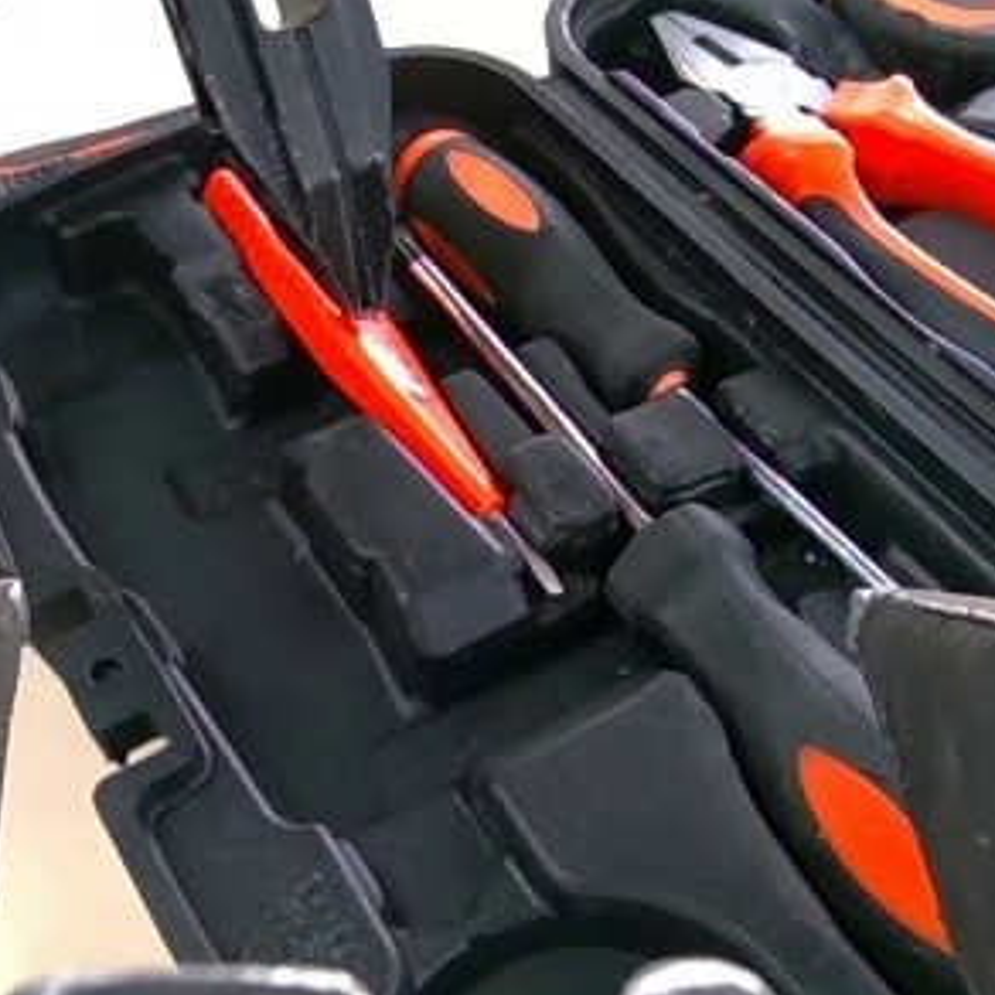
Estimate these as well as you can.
**Question:** 2 inches: is the orange-and-black handle at x=485, y=219 wider than that?
1: Yes
2: No
**Answer:** 2

**Question:** How far does the pliers at x=850, y=151 lie from the point of view of this shot?
1: 16.4 inches
2: 9.6 inches
3: 28.0 inches
**Answer:** 2

